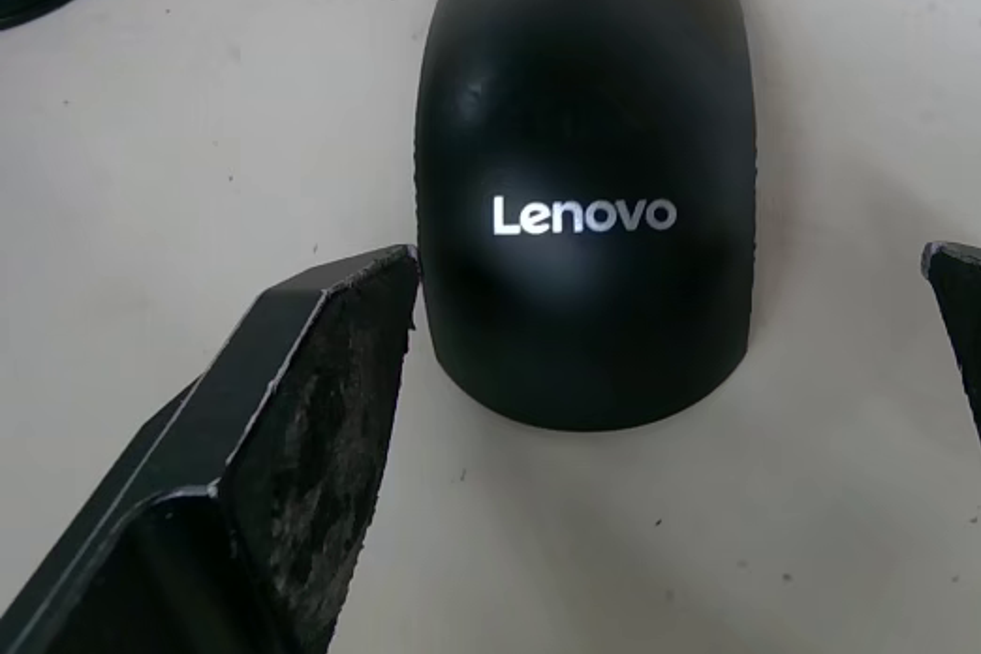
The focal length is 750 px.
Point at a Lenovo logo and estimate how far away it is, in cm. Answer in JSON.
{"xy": [598, 217], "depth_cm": 11.1}
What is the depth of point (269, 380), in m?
0.062
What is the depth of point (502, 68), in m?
0.122
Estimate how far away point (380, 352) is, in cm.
8.6
